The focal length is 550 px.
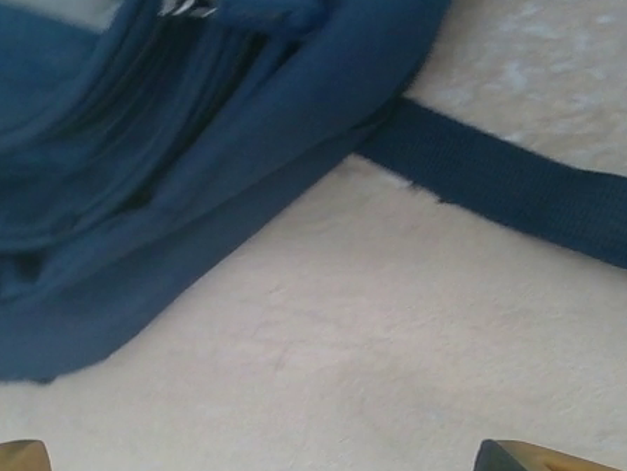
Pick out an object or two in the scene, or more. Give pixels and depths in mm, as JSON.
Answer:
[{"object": "dark strap", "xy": [544, 194], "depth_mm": 169}]

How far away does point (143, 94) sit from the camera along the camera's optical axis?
0.15 meters

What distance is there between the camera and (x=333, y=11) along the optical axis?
0.16m

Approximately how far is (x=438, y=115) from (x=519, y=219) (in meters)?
0.04

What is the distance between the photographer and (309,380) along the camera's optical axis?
182 mm

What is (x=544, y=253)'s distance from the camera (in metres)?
0.17

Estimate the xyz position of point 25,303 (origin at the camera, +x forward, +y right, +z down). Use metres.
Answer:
(0.169, -0.093, 0.022)

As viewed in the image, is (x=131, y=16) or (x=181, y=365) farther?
(x=181, y=365)

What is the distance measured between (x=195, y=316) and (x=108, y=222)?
54 millimetres

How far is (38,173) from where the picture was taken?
0.520 feet

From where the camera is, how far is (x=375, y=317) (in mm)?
179

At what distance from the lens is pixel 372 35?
0.16 m

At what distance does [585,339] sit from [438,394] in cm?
4.5

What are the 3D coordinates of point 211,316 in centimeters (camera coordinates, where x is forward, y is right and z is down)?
(19.5, -3.7, 2.9)

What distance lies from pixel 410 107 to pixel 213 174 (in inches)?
2.75

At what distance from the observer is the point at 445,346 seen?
172mm
